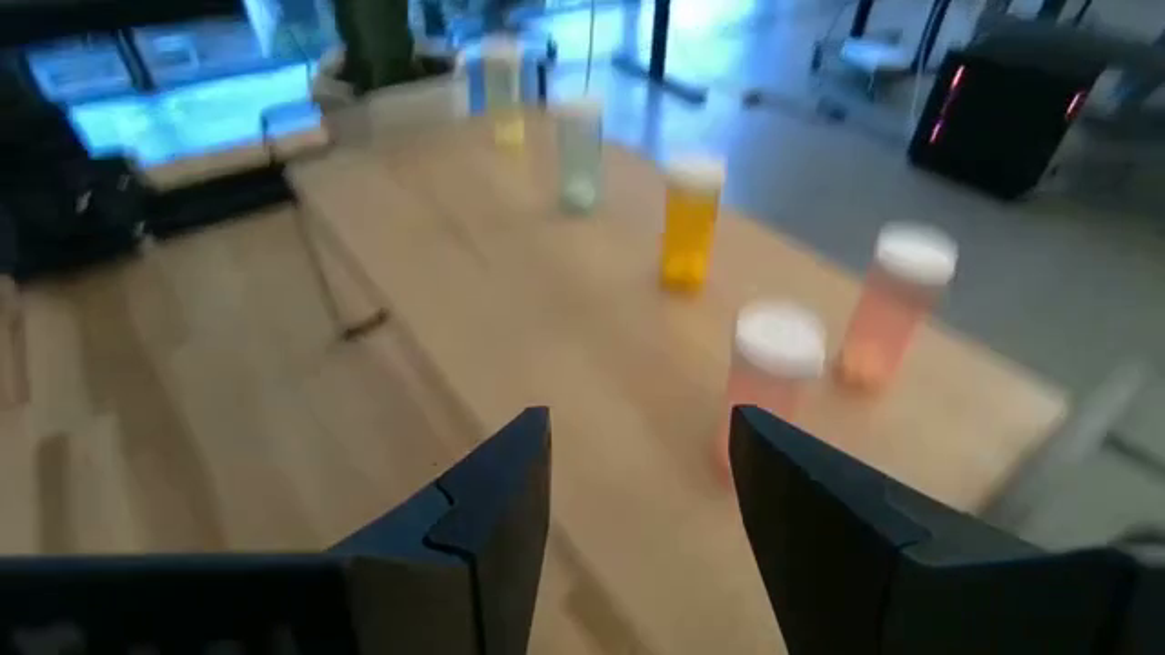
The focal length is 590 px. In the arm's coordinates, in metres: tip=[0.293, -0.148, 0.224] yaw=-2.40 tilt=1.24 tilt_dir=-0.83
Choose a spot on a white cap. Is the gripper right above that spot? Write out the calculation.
White cap: pixel (778, 326)
Spot straight below the gripper: (631, 637)
Gap right in the picture ≈ 0.044 m
Gap up in the picture ≈ 0.061 m
Picture right, in the arm's axes = (cos(yaw), sin(yaw)) = (cos(-2.40), sin(-2.40)) = (-0.737, -0.675)
Picture up, in the arm's axes = (-sin(yaw), cos(yaw)) = (0.675, -0.737)
Move = gap right × picture right + gap up × picture up = 0.044 × (-0.737, -0.675) + 0.061 × (0.675, -0.737) = (0.009, -0.075) m
Goal = tip + move = (0.293, -0.148) + (0.009, -0.075) = (0.302, -0.223) m
Distance to move = √(0.009² + (-0.075)²) = 0.076 m
Lined up (within 0.02 m)? 0.076 ≥ 0.02, so no
